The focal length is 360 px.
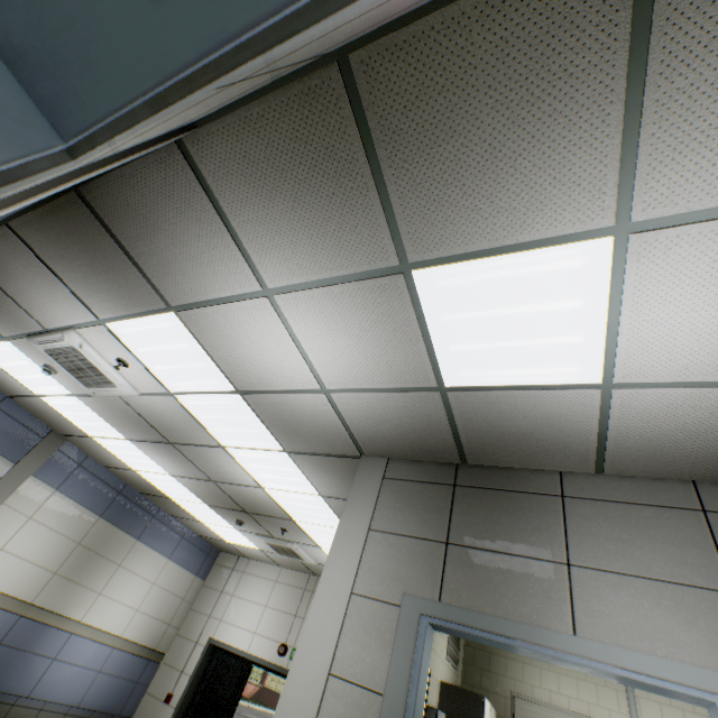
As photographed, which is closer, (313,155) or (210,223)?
(313,155)

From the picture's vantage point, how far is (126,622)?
23.5 feet

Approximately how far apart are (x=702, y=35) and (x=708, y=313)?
1.15 metres

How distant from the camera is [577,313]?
1.91m

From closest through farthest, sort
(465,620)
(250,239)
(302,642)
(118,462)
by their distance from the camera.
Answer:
1. (250,239)
2. (465,620)
3. (302,642)
4. (118,462)

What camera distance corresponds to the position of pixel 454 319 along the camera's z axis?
2166 millimetres

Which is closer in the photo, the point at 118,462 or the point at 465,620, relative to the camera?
the point at 465,620

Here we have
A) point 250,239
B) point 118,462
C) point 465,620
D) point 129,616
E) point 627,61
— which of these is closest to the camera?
point 627,61

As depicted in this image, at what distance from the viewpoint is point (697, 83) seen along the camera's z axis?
1.22 metres

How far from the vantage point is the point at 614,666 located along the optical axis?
1991mm

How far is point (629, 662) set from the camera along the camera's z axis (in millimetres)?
1969

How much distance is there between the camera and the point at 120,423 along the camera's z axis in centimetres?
507

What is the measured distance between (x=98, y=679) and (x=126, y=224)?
8712mm

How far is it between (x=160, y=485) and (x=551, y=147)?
754cm

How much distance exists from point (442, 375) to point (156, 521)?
806 cm

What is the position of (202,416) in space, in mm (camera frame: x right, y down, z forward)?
(-1800, 664, 4129)

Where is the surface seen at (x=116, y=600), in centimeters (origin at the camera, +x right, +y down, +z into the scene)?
(-475, 473, 703)

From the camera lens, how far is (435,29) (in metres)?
1.32

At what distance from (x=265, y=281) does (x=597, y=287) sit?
1926 mm

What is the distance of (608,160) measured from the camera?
4.69 feet

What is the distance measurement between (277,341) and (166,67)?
232 cm

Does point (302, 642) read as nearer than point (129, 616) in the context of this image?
Yes

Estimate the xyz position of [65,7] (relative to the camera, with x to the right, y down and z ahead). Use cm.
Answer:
(-42, -50, 51)
